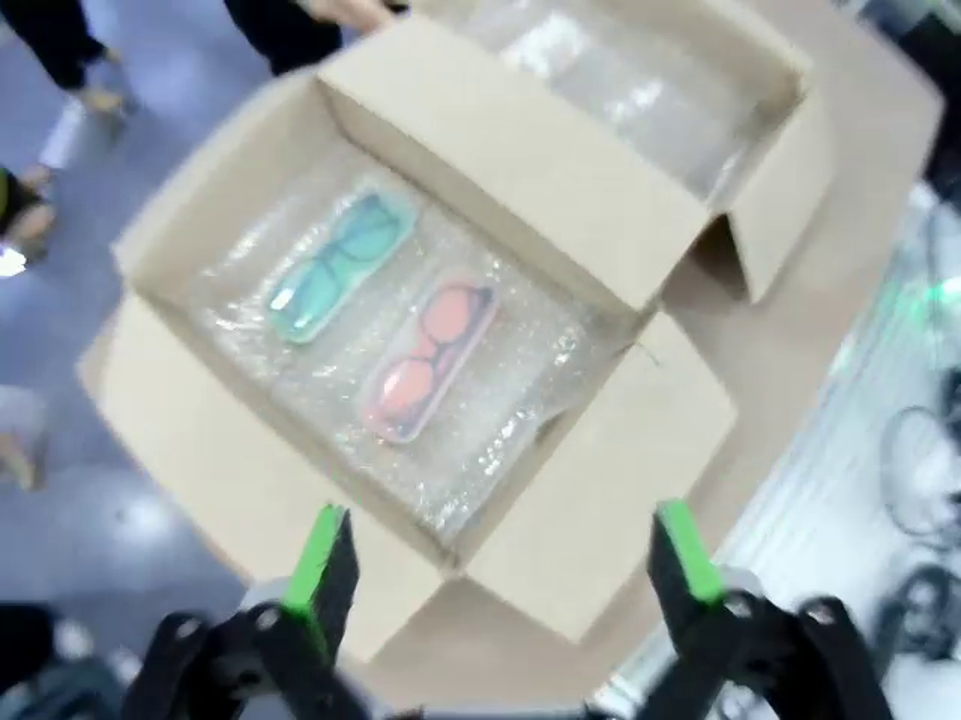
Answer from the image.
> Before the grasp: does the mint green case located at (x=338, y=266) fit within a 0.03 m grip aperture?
no
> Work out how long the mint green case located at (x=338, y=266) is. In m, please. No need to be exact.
It's 0.16 m long.
